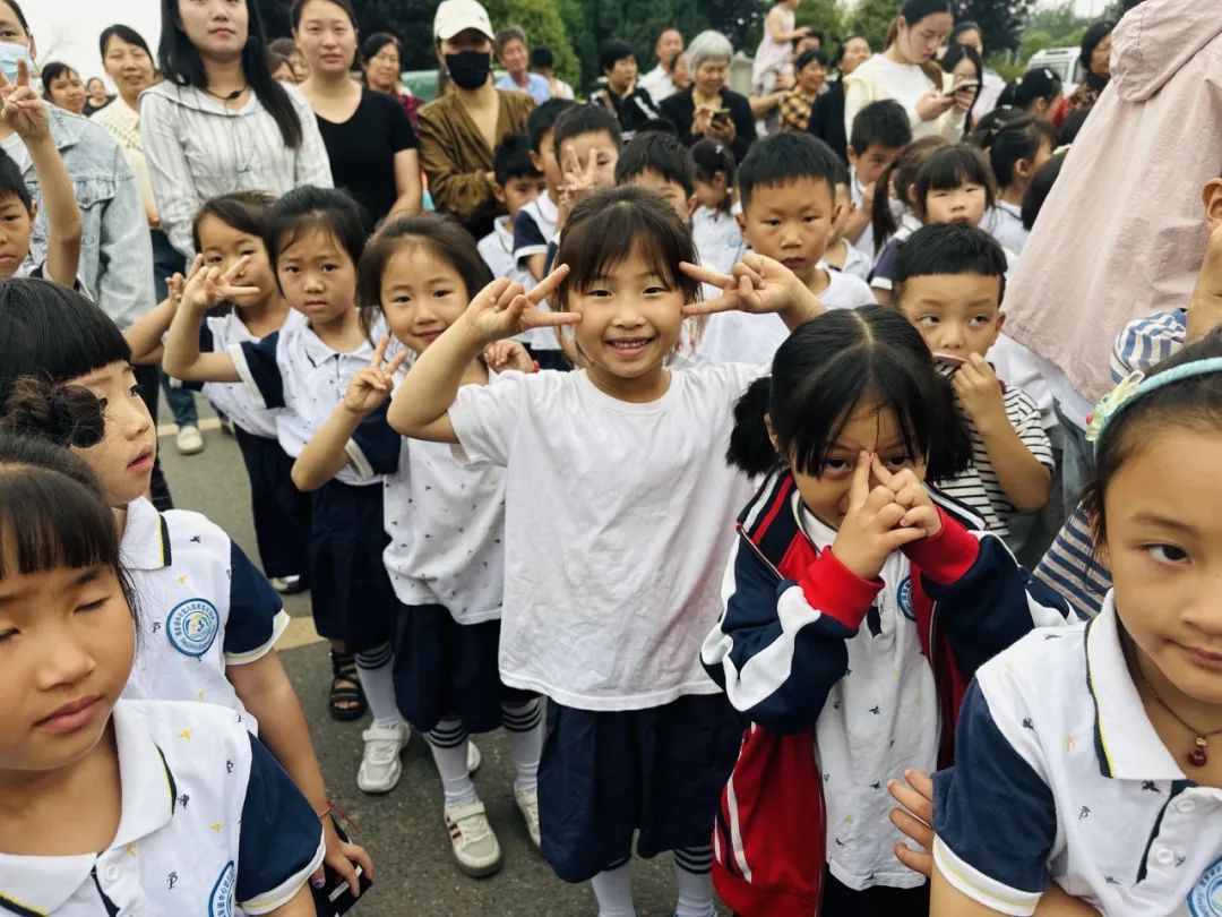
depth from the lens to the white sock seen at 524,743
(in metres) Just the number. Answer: 2.31
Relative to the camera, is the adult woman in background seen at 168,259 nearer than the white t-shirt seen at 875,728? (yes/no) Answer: no
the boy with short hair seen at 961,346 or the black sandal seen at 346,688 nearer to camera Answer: boy with short hair
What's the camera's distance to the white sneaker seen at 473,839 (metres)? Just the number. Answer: 2.24
